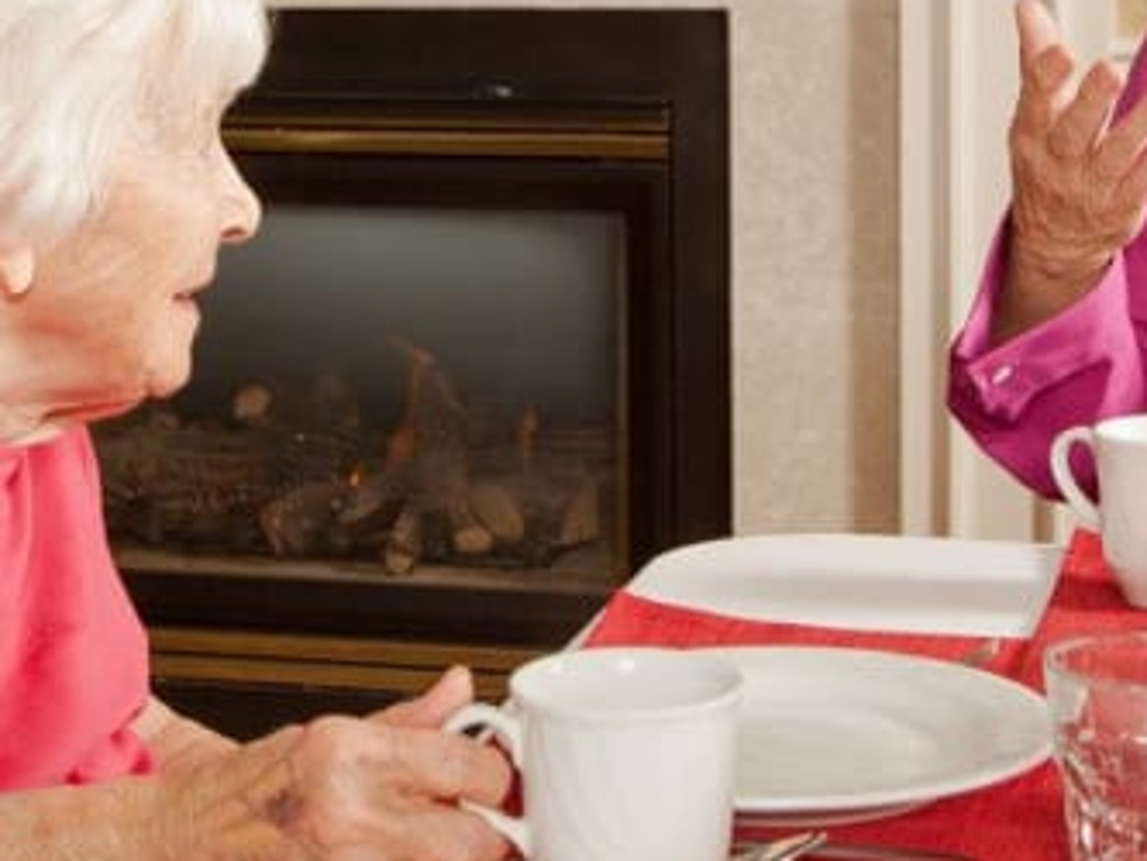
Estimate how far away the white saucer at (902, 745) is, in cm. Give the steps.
Opposite edges: (736, 732), (1054, 732)
Physical span ≈ 13.3 cm
Apparent span = 1054 - 736 = 318 px
Focal length ≈ 3060 px
Distance from the camera = focal length * physical span / apparent span = 3060 * 13.3 / 318 = 128.0 cm
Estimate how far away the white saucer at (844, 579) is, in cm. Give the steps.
Opposite edges: (640, 572), (1051, 593)
Physical span ≈ 21.0 cm
Apparent span = sqrt((1051 - 640)^2 + (593 - 572)^2) = 412 px
Distance from the camera = focal length * physical span / apparent span = 3060 * 21.0 / 412 = 156.0 cm
